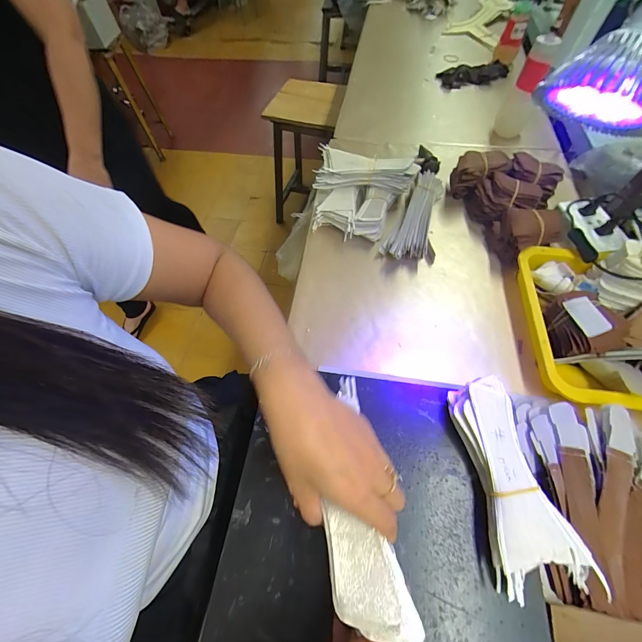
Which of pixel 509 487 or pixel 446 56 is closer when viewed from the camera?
pixel 509 487

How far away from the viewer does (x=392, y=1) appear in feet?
3.971

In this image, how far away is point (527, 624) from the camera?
269 mm

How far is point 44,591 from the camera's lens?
156 millimetres

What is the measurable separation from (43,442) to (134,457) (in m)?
0.050

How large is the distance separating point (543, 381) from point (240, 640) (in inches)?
17.76

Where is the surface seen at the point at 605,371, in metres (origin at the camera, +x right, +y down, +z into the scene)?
(0.369, 0.066, 0.393)

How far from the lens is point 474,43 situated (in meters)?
0.956

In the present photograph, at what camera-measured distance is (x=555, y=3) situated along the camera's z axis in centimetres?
102.9

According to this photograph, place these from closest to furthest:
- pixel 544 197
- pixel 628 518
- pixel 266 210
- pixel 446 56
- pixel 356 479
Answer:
pixel 356 479 → pixel 628 518 → pixel 544 197 → pixel 446 56 → pixel 266 210

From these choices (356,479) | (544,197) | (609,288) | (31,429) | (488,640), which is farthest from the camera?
(544,197)

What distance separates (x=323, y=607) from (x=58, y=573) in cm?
22.0

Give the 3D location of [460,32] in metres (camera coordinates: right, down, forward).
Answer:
(0.482, -0.995, 1.045)

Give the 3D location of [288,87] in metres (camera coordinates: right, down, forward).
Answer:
(-0.132, -0.965, 1.252)

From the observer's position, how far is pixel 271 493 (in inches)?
12.71

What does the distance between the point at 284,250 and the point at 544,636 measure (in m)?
0.693

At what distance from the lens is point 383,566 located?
0.219m

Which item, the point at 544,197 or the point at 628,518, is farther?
the point at 544,197

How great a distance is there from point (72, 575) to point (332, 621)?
21.8 cm

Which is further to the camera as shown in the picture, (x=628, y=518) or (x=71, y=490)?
(x=628, y=518)

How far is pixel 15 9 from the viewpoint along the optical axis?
0.532 m

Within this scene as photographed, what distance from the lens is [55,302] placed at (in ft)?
0.598

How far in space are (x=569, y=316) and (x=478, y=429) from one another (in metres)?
0.229
